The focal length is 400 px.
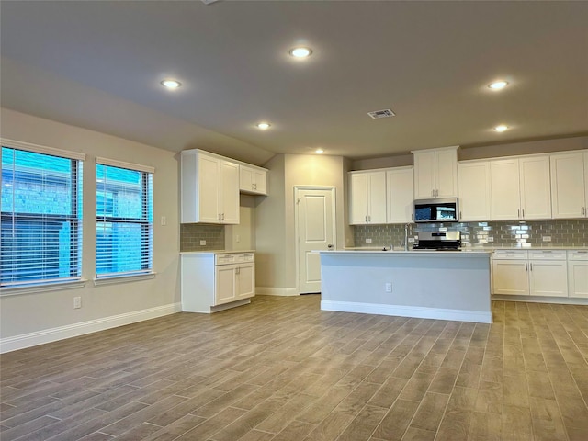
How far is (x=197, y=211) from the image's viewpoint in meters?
5.93

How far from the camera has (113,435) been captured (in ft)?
7.32

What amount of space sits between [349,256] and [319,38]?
10.9ft

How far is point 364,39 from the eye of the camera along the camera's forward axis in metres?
3.18

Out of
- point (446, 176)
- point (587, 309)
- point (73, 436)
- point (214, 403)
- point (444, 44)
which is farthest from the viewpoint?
point (446, 176)

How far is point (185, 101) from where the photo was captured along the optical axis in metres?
4.56

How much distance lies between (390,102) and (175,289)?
3.97 m

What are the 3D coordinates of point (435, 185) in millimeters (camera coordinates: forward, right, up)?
(7141, 2520, 628)

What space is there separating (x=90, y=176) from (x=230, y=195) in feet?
7.34

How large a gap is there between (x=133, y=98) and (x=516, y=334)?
4.90 metres

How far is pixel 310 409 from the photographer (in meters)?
2.55

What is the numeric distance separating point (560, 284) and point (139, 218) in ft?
20.7

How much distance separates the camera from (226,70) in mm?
3725

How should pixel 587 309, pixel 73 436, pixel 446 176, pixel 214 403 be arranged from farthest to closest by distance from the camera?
pixel 446 176
pixel 587 309
pixel 214 403
pixel 73 436

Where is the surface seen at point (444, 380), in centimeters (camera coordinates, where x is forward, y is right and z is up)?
(299, 112, -119)

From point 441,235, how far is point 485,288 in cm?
250

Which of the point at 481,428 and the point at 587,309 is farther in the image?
the point at 587,309

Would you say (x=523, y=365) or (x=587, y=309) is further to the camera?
(x=587, y=309)

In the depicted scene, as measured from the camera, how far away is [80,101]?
426 centimetres

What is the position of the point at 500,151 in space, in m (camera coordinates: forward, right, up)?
(7.09, 3.63, 1.22)

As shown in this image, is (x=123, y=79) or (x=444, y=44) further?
(x=123, y=79)

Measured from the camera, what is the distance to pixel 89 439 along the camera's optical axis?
2199mm

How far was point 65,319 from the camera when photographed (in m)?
4.49
